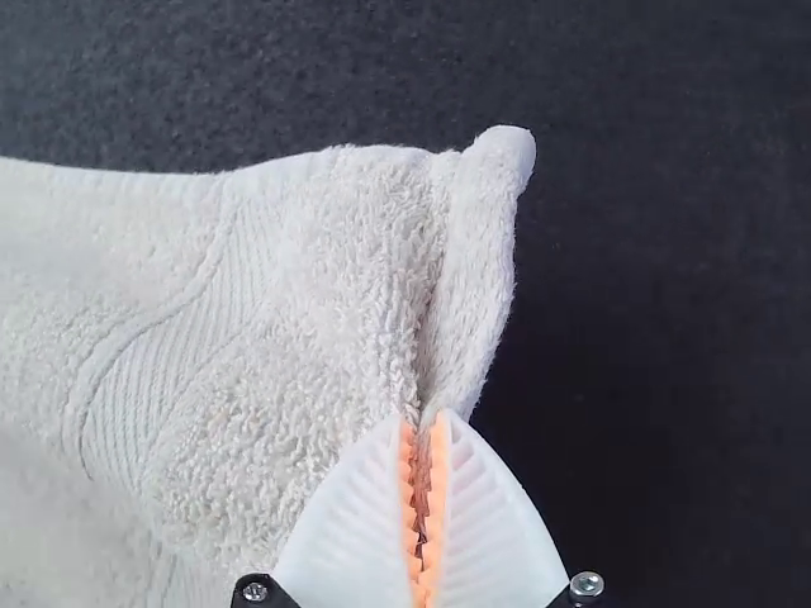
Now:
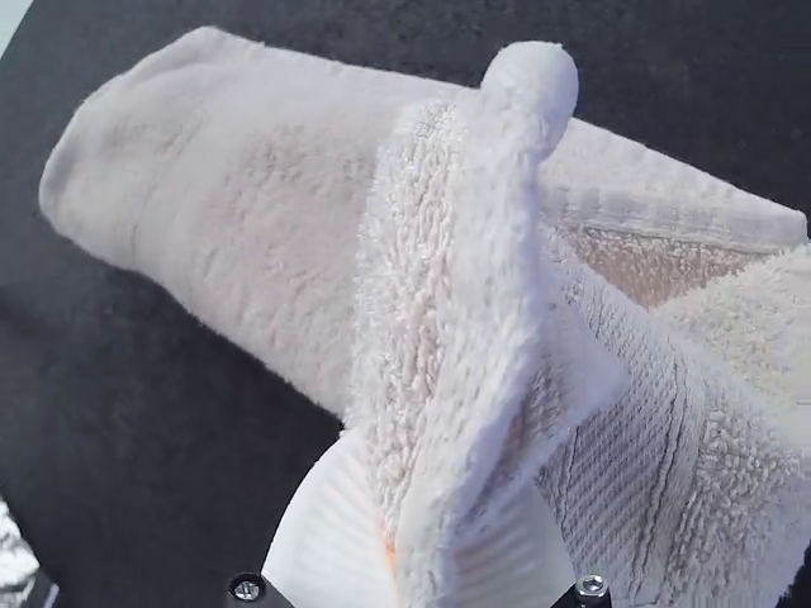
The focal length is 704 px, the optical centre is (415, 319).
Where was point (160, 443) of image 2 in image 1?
out of view
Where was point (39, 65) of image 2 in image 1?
out of view
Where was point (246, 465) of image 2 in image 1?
out of view
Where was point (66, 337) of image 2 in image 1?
out of view
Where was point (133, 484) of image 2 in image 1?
out of view
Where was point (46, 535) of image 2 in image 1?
out of view
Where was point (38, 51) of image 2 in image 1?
out of view
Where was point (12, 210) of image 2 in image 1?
out of view
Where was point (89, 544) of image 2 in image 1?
out of view
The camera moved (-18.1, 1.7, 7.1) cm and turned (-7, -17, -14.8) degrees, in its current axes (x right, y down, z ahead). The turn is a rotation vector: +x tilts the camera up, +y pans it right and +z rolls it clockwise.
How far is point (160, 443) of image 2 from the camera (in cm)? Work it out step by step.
Same point in image 1: out of view, so can't triangulate
Depth by eye ≈ 25.7 cm
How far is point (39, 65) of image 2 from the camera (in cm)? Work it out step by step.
Same point in image 1: out of view, so can't triangulate
Depth by eye ≈ 38.0 cm
